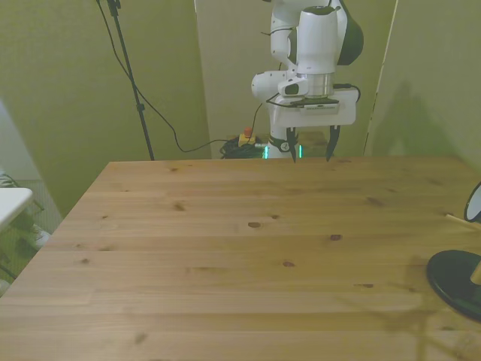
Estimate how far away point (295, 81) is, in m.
0.690
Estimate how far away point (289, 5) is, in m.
0.834
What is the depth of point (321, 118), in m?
0.717
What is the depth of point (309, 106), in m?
0.708
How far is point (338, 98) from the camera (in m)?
0.695
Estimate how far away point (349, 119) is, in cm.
71.6
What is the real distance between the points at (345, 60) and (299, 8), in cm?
23.4
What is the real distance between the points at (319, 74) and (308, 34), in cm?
8.5
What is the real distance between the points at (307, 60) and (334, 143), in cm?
21.7
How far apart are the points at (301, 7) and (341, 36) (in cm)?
20.5
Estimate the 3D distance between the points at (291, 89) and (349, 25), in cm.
21.5
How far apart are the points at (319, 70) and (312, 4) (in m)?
0.288
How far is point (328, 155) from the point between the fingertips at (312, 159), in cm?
4.1
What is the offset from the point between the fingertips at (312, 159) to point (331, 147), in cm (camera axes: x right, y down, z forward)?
4.3, -2.9, -2.8
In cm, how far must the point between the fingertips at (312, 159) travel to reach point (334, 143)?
7.1
